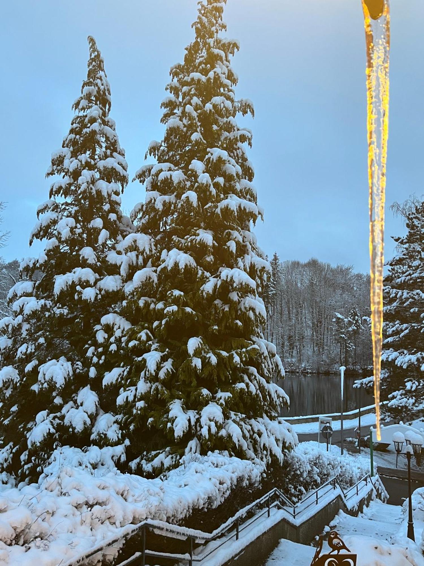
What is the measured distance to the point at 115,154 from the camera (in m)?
12.9

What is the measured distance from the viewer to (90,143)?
12695mm

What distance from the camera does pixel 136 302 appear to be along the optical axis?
31.9 feet

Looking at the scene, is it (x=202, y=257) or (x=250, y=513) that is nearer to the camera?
(x=250, y=513)

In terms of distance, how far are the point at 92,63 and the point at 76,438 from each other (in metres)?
11.9

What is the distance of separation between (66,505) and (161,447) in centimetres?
401

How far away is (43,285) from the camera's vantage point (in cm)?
1181

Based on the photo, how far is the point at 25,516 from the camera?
159 inches

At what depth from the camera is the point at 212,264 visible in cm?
1010

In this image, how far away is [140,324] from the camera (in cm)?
964

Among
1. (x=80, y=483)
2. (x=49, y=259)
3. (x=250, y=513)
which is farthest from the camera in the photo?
(x=49, y=259)

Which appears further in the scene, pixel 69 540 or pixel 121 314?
pixel 121 314

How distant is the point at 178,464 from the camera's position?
793 cm

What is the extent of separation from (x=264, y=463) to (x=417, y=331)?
19.0 metres

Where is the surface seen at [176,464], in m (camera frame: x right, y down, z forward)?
(-0.71, 3.62, 7.95)

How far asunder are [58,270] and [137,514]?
28.2ft

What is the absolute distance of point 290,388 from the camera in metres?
50.4

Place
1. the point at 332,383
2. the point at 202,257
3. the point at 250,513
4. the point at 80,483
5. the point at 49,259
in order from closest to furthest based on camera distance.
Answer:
the point at 80,483 → the point at 250,513 → the point at 202,257 → the point at 49,259 → the point at 332,383

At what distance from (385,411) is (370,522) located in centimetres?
1459

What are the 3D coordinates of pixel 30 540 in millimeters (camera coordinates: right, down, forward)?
(-1843, 2616, 4047)

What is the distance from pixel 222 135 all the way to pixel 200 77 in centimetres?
166

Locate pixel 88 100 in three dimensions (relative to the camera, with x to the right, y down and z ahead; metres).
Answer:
(-4.12, -6.07, 13.25)

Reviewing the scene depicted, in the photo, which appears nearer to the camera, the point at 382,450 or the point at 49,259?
the point at 49,259
